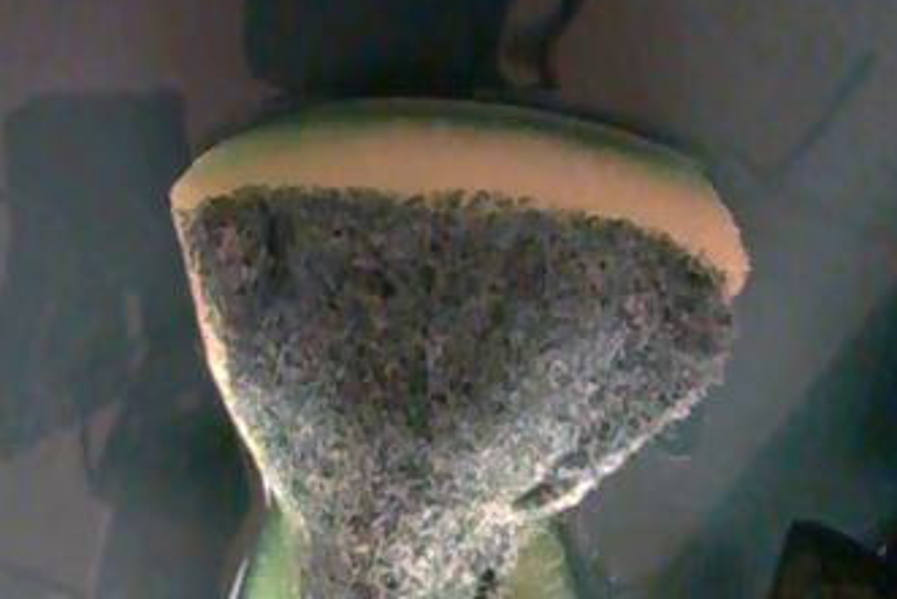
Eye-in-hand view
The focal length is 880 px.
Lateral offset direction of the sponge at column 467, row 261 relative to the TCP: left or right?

right

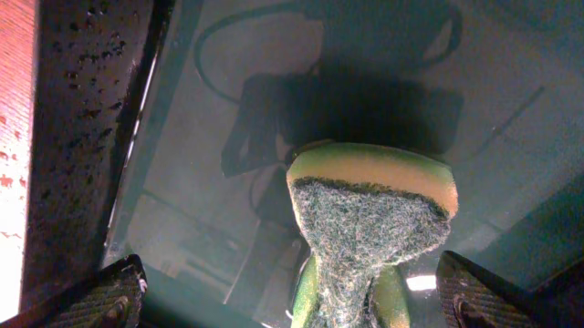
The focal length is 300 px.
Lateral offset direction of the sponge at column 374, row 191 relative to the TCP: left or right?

right

